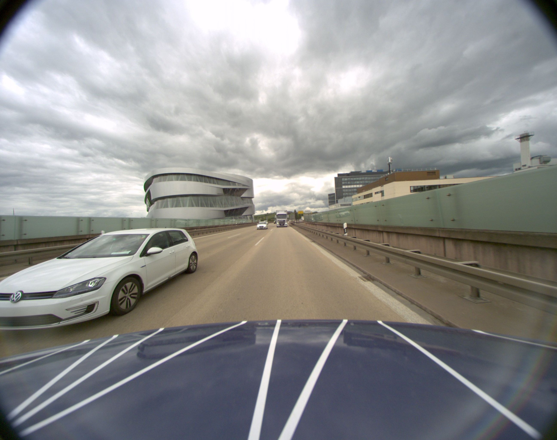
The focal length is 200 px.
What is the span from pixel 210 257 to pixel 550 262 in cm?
977

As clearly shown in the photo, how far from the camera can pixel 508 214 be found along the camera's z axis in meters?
3.49

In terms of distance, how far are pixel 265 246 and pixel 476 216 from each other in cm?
985

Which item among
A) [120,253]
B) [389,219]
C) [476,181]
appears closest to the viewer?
[120,253]

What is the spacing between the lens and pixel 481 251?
13.2ft

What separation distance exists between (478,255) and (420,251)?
5.77ft

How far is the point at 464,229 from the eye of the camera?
174 inches

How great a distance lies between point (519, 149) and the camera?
245 feet

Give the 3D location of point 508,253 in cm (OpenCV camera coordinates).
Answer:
(405, 56, 345)

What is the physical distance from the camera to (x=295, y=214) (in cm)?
6924

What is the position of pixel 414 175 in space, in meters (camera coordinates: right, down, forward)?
(47.36, -16.38, 68.70)

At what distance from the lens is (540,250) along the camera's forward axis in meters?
2.99

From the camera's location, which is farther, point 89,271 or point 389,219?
point 389,219

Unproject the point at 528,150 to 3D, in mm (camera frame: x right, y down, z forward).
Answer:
(92750, -26586, 72856)

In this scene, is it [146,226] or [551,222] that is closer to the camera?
[551,222]

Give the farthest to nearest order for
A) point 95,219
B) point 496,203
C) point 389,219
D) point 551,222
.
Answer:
point 95,219
point 389,219
point 496,203
point 551,222

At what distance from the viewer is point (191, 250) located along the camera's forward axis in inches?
235

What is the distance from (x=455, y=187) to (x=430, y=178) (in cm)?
1249

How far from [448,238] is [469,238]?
45 centimetres

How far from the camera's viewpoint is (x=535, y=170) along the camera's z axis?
225 feet

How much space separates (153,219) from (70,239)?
6862 millimetres

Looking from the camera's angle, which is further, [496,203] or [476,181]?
[476,181]

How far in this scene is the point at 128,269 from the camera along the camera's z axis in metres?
3.63
